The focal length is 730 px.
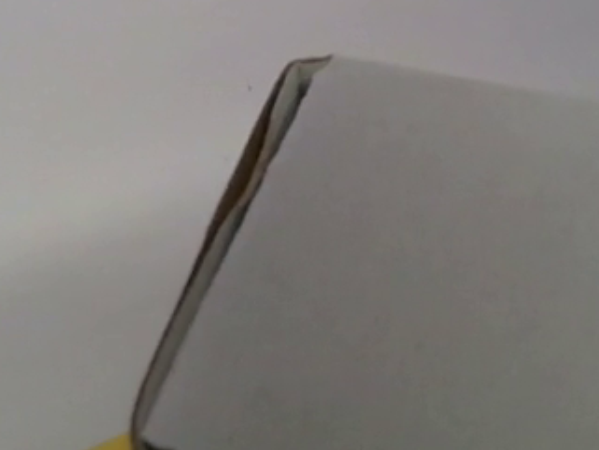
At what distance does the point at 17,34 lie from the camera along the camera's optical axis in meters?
0.248

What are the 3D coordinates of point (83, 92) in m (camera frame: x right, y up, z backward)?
(-0.069, 0.042, -0.225)

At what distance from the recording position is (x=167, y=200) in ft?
0.639

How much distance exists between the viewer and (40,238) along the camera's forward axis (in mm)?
187

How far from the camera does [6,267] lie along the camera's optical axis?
7.10 inches

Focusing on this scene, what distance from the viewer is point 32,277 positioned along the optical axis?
0.584 feet

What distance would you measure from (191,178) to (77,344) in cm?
5.7

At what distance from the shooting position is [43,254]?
183 millimetres

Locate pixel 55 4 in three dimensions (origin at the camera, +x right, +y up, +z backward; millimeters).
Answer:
(-91, 82, -260)

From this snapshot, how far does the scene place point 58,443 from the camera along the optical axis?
15.1cm

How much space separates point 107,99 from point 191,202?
5.4 cm

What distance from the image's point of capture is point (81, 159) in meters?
0.206

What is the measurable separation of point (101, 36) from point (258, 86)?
0.063m

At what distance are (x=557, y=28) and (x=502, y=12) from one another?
18 millimetres

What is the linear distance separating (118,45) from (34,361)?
12.1cm

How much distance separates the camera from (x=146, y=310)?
0.172 m

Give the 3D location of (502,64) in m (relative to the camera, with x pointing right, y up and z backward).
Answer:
(0.063, 0.050, -0.230)

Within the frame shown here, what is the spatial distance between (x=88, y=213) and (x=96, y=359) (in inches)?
1.77
